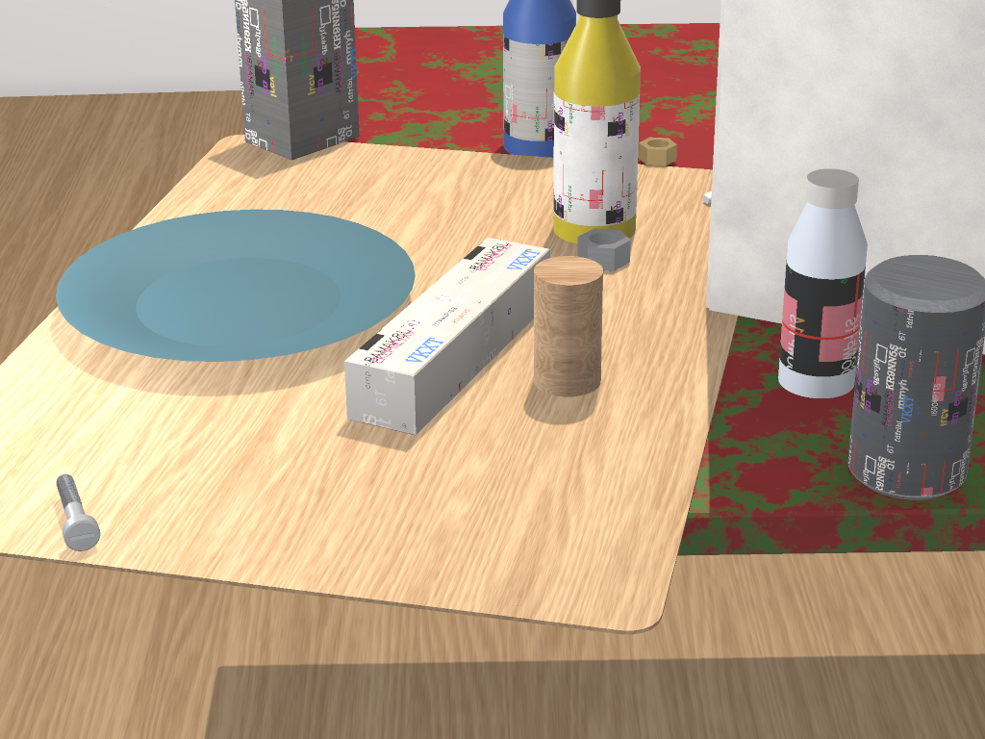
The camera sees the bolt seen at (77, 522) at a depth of 99 cm.
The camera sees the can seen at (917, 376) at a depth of 101 cm.
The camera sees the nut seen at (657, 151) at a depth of 147 cm.
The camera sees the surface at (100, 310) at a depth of 123 cm.
